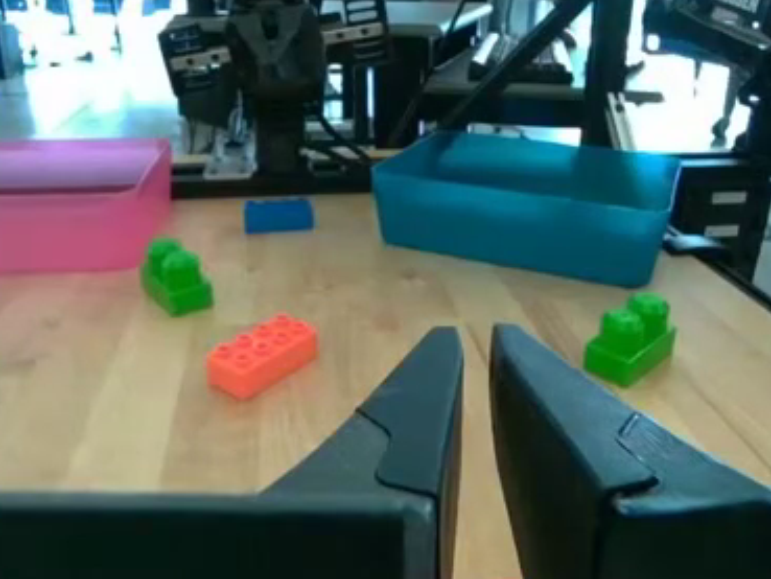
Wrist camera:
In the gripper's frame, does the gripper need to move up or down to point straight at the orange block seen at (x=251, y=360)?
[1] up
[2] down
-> 2
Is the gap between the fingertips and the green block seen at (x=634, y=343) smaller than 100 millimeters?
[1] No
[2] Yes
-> 1
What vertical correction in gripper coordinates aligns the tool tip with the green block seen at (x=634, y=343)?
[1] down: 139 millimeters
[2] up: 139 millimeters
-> 1
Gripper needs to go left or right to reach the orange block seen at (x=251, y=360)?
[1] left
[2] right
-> 1
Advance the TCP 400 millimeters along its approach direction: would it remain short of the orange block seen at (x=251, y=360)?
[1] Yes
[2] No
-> 2
